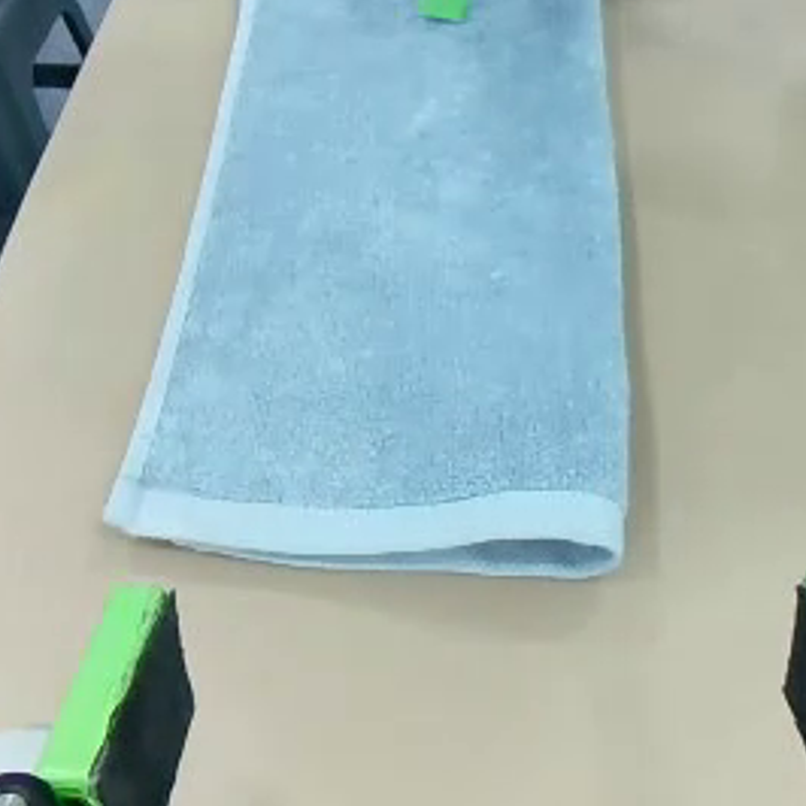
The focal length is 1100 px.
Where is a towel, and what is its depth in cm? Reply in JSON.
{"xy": [386, 389], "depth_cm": 40.6}
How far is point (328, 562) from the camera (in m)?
0.366
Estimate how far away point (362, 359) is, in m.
0.414
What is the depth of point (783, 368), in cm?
42.1
